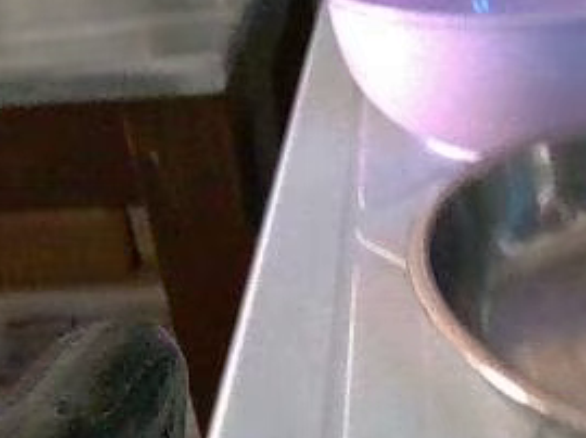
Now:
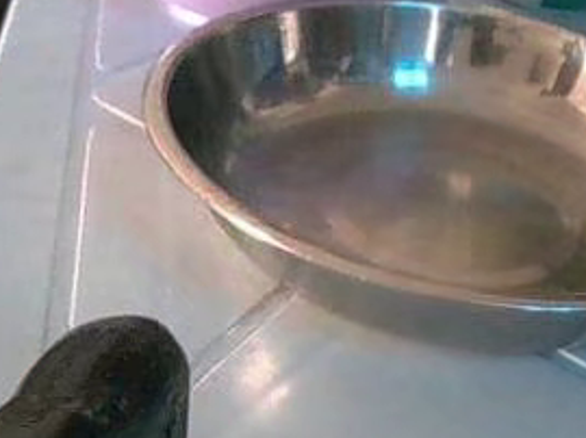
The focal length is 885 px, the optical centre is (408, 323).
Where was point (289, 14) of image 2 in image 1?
[542, 150]
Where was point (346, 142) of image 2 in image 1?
out of view
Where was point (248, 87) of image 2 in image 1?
[504, 227]
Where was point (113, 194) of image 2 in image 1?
[378, 337]
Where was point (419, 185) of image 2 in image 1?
out of view
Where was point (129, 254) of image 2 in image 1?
[393, 400]
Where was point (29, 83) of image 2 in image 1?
[301, 227]
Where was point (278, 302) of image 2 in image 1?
out of view
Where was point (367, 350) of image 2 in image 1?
out of view
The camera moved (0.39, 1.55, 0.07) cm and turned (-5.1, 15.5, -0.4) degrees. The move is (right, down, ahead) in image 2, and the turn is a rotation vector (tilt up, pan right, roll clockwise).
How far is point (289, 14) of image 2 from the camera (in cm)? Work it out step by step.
In image 1: (542, 150)
Lens distortion: small
Without the rotation = (542, 150) rotated by (5.1, -15.5, 0.4) degrees = (303, 67)
Parallax in y = 67 − 14 = 53 px
Pixels from centre = 67 − 323 = -256 px
Depth = (focal length × move down − pixels from centre × move ahead) / parallax = (885 × 1.55 − (-256) × 0.07) / 53 = (1371.75 − (-17.92)) / 53 = 1389.67 / 53 = 26.2 cm
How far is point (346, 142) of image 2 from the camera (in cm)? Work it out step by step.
In image 1: out of view, so can't triangulate
Estimated depth ≈ 25.3 cm
